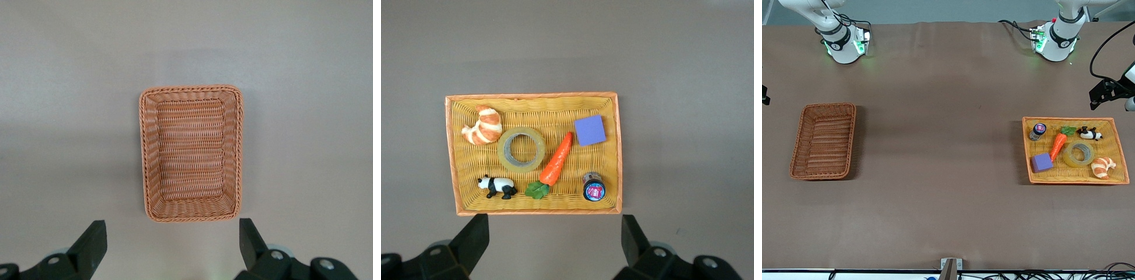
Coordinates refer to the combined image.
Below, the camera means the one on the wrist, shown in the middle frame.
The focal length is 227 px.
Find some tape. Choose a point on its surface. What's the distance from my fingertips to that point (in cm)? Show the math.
Where the fingertips would meet: pixel (555, 227), depth ≈ 16.4 cm
Tape: pixel (503, 151), depth ≈ 53.9 cm
Forward = object depth - fingertip depth = 53.9 - 16.4 = 37.5 cm
Right of the fingertips ≈ -14.6 cm
Down from the fingertips ≈ -4.1 cm
Total distance = √(forward² + right² + down²) = √(37.5² + (-14.6)² + (-4.1)²) = 40.5 cm
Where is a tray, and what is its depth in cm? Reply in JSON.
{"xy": [533, 97], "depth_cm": 51.5}
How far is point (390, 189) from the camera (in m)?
0.60
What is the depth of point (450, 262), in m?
0.10
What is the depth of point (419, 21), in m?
0.56
